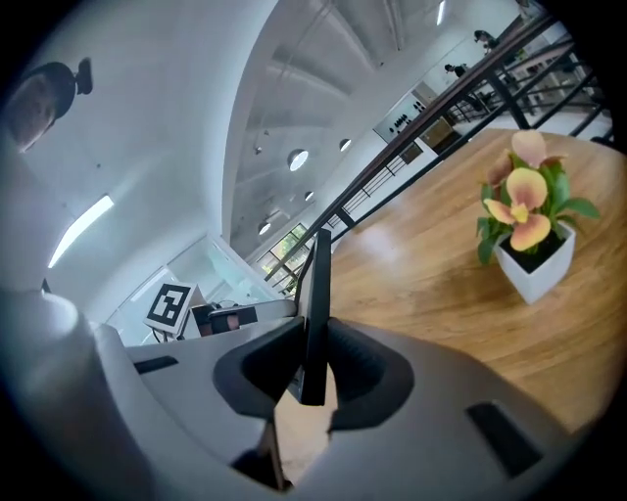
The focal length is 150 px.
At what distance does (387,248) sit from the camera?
1.359ft

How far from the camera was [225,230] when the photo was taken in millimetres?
2444

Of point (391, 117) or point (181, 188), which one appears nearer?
point (181, 188)

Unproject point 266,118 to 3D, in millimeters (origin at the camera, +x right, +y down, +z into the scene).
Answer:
(-1012, -2731, 2466)

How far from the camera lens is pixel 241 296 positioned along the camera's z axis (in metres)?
3.25

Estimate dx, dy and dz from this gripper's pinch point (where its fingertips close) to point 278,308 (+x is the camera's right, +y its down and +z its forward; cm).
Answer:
(-3.7, 2.1, 6.2)

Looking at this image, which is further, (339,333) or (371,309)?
(371,309)

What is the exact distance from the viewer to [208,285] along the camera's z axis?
2.73 metres

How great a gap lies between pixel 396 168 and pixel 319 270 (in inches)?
237.76

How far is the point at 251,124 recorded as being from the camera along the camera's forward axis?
7.599 feet

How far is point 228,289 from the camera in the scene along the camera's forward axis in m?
3.14

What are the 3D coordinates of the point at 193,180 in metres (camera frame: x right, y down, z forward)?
(-2.014, -1.114, 1.925)

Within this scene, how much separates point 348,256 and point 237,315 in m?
0.53

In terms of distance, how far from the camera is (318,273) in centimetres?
12.0

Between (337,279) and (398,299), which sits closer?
(398,299)

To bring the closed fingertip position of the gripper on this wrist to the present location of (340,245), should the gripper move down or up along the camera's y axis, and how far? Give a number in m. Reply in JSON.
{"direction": "up", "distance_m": 0.067}

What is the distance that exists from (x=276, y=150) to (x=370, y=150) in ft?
11.04

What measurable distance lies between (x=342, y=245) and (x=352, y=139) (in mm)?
5383

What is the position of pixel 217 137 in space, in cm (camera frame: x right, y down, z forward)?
(-99.1, -111.8, 112.9)

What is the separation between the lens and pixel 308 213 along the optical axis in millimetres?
6546

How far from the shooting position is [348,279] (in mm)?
471

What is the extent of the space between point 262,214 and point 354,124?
14.869ft

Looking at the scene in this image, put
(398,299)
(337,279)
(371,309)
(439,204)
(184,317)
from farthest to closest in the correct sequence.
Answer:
(337,279), (439,204), (371,309), (398,299), (184,317)

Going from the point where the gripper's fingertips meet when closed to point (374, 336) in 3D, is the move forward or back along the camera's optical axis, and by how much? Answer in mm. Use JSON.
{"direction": "back", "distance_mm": 31}

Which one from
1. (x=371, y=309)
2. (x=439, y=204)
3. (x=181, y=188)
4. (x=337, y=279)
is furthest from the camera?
(x=181, y=188)

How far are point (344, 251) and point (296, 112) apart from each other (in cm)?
400.8

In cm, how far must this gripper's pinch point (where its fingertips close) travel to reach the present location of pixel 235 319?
9.5
